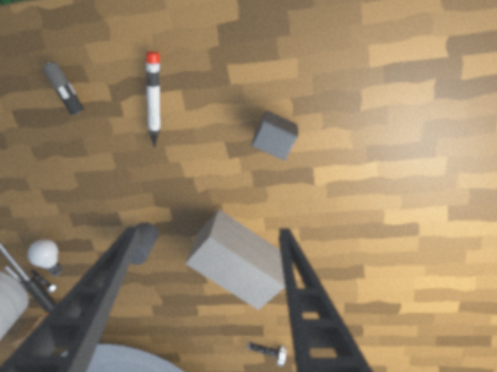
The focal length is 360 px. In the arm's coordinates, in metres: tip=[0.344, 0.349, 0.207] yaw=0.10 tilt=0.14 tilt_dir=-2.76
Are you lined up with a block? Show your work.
Block: at (276, 135)
Going straight down, the gripper lands at: (264, 72)
Offset right in the image ≈ 0.014 m
Offset up in the image ≈ -0.047 m
Image right, in the arm's axes = (cos(yaw), sin(yaw)) = (cos(0.10), sin(0.10)) = (0.995, 0.100)
Image up, in the arm's axes = (-sin(yaw), cos(yaw)) = (-0.100, 0.995)
Move = offset right × image right + offset up × image up = 0.014 × (0.995, 0.100) + (-0.047) × (-0.100, 0.995) = (0.019, -0.045) m
New position = tip + move = (0.344, 0.349) + (0.019, -0.045) = (0.363, 0.304) m
Length of the move = √(0.019² + (-0.045)²) = 0.049 m
Lined up (within 0.02 m)? 0.049 ≥ 0.02, so no
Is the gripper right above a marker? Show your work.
Marker: at (152, 94)
Going straight down, the gripper lands at: (264, 72)
Offset right in the image ≈ -0.102 m
Offset up in the image ≈ -0.023 m
Image right, in the arm's axes = (cos(yaw), sin(yaw)) = (cos(0.10), sin(0.10)) = (0.995, 0.100)
Image up, in the arm's axes = (-sin(yaw), cos(yaw)) = (-0.100, 0.995)
Move = offset right × image right + offset up × image up = -0.102 × (0.995, 0.100) + (-0.023) × (-0.100, 0.995) = (-0.099, -0.033) m
New position = tip + move = (0.344, 0.349) + (-0.099, -0.033) = (0.245, 0.316) m
Length of the move = √((-0.099)² + (-0.033)²) = 0.104 m
Lined up (within 0.02 m)? 0.104 ≥ 0.02, so no
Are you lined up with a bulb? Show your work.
Bulb: at (45, 256)
Going straight down, the gripper lands at: (264, 72)
Offset right in the image ≈ -0.245 m
Offset up in the image ≈ -0.222 m
Image right, in the arm's axes = (cos(yaw), sin(yaw)) = (cos(0.10), sin(0.10)) = (0.995, 0.100)
Image up, in the arm's axes = (-sin(yaw), cos(yaw)) = (-0.100, 0.995)
Move = offset right × image right + offset up × image up = -0.245 × (0.995, 0.100) + (-0.222) × (-0.100, 0.995) = (-0.222, -0.245) m
New position = tip + move = (0.344, 0.349) + (-0.222, -0.245) = (0.122, 0.104) m
Length of the move = √((-0.222)² + (-0.245)²) = 0.331 m
Lined up (within 0.02 m)? 0.331 ≥ 0.02, so no
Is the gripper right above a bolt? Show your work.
Bolt: at (271, 351)
Going straight down, the gripper lands at: (264, 72)
Offset right in the image ≈ 0.023 m
Offset up in the image ≈ -0.352 m
Image right, in the arm's axes = (cos(yaw), sin(yaw)) = (cos(0.10), sin(0.10)) = (0.995, 0.100)
Image up, in the arm's axes = (-sin(yaw), cos(yaw)) = (-0.100, 0.995)
Move = offset right × image right + offset up × image up = 0.023 × (0.995, 0.100) + (-0.352) × (-0.100, 0.995) = (0.058, -0.348) m
New position = tip + move = (0.344, 0.349) + (0.058, -0.348) = (0.402, 0.001) m
Length of the move = √(0.058² + (-0.348)²) = 0.353 m
Lined up (within 0.02 m)? 0.353 ≥ 0.02, so no
